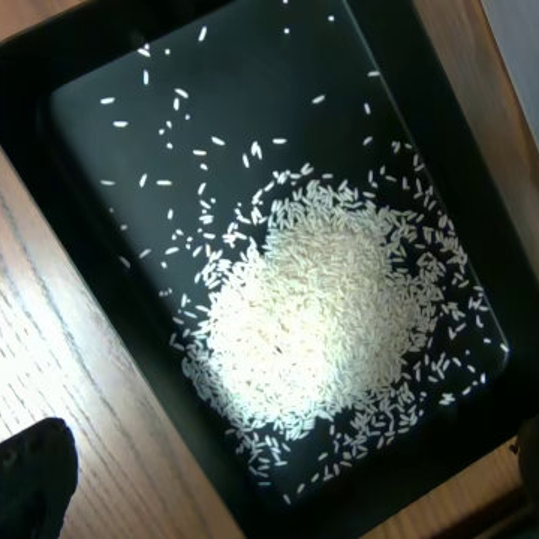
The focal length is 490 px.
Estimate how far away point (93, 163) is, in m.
0.232
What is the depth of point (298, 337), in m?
0.260
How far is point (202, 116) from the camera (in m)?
0.239
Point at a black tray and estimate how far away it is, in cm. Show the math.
Location: (39, 84)
Edge pixels: (117, 328), (461, 115)
Size in the image = sqrt((461 - 117)**2 + (328 - 115)**2) = 405 px
Real size ~ 19.3 cm
Distance from the camera = focal length * real size / size in the image = 490 * 19.3 / 405 = 23.4 cm
